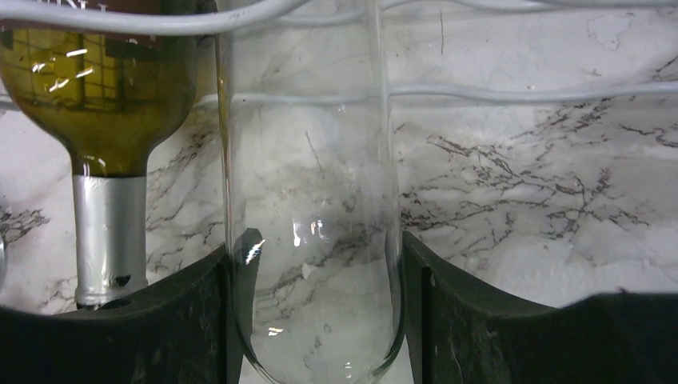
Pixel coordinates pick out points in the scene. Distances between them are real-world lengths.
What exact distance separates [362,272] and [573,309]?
14.1 centimetres

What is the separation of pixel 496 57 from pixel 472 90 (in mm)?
18

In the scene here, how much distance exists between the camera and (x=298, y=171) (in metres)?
0.18

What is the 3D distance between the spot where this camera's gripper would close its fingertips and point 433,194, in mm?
57

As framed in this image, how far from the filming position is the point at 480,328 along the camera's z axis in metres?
0.06

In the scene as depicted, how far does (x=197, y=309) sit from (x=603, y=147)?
17.0 cm

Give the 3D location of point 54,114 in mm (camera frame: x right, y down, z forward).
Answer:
(-116, -32, 139)

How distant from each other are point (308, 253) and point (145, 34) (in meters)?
0.12

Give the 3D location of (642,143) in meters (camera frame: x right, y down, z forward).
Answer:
(0.128, -0.021, 0.145)

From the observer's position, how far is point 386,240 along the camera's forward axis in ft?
0.58

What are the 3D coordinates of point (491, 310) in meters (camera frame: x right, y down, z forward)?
(0.029, 0.022, 0.066)

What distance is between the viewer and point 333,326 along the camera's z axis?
0.18 m

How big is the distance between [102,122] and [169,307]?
0.359 ft

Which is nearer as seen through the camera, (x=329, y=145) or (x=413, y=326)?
(x=413, y=326)

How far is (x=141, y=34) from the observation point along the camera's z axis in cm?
13.5

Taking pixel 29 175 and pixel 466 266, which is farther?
pixel 29 175

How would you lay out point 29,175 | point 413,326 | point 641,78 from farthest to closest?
1. point 29,175
2. point 641,78
3. point 413,326

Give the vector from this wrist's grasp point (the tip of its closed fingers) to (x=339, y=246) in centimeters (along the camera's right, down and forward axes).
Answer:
(0.4, 0.8, 3.2)

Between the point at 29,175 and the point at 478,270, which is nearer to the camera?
the point at 478,270

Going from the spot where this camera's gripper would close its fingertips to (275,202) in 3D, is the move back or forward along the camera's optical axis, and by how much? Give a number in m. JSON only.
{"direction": "forward", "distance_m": 0.037}

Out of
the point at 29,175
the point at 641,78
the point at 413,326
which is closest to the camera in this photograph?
the point at 413,326

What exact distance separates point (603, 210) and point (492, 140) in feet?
0.18

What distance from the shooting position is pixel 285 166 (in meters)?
0.18

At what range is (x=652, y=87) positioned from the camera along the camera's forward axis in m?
0.14

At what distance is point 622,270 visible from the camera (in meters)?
0.15

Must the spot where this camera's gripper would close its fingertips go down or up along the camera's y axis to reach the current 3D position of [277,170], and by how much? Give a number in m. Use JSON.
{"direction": "up", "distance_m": 0.031}

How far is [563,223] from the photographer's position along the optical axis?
15.5 cm
